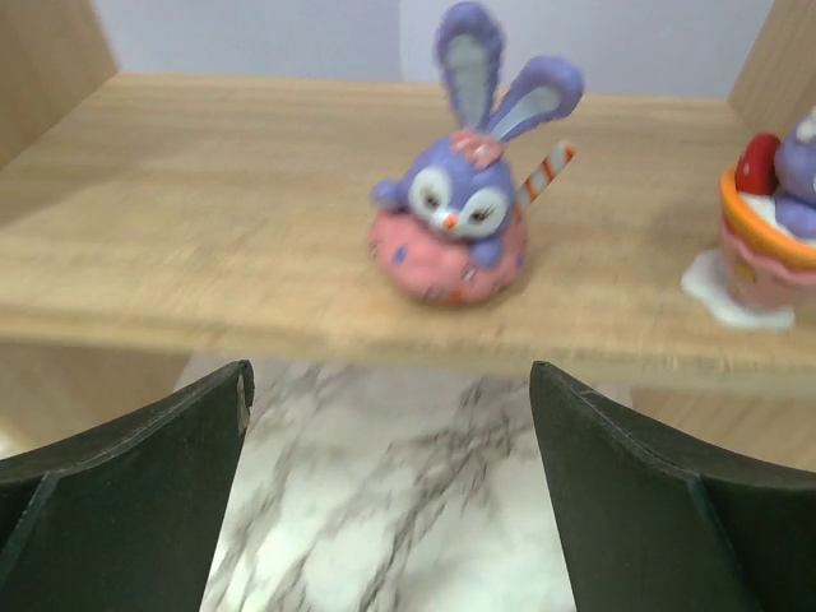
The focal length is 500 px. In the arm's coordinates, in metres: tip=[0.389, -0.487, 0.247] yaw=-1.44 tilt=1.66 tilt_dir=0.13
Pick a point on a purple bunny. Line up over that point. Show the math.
Purple bunny: pixel (794, 162)
Where the gripper would land: (399, 597)
Offset right in the picture ≈ 0.109 m
Offset up in the picture ≈ 0.029 m
Picture right, in the arm's axes = (cos(yaw), sin(yaw)) = (cos(-1.44), sin(-1.44)) = (0.130, -0.991)
Picture up, in the arm's axes = (-sin(yaw), cos(yaw)) = (0.991, 0.130)
Move = offset right * picture right + offset up * picture up = 0.109 * (0.130, -0.991) + 0.029 * (0.991, 0.130) = (0.043, -0.104) m
Target = tip + move = (0.389, -0.487) + (0.043, -0.104) = (0.432, -0.591) m
Length of the move = sqrt(0.043^2 + (-0.104)^2) = 0.113 m
Already lined up (within 0.02 m)? 0.113 >= 0.02, so no
